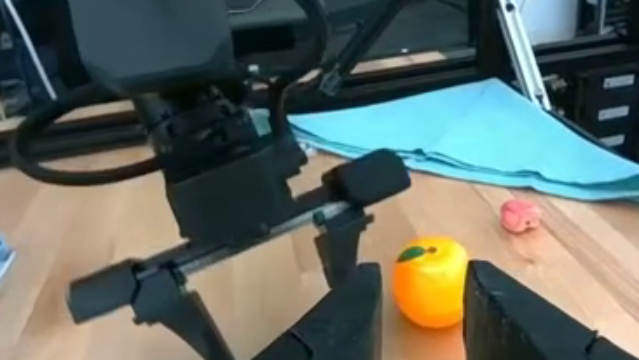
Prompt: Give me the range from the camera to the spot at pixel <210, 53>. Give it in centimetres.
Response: About 23.1 cm.

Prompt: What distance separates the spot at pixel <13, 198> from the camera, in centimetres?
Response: About 58.0 cm.

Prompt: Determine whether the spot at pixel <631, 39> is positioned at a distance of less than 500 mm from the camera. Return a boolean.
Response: False

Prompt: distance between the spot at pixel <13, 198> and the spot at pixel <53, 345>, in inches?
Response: About 10.1 in.

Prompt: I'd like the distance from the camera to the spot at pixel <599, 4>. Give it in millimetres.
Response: About 3248 mm.

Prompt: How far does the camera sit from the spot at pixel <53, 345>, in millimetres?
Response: About 376 mm.

